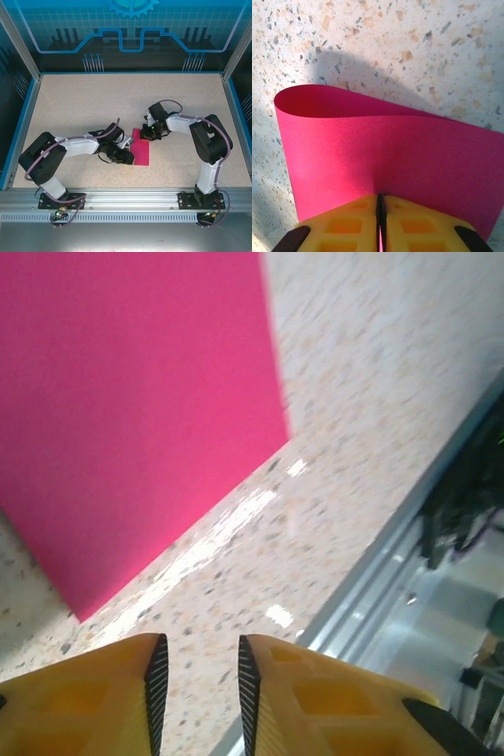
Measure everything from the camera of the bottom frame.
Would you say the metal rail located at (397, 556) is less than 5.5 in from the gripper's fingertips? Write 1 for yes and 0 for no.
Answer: 0
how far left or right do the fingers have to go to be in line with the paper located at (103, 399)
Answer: Left by 2.3 cm.
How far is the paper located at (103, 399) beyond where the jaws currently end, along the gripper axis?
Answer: 2.6 cm.
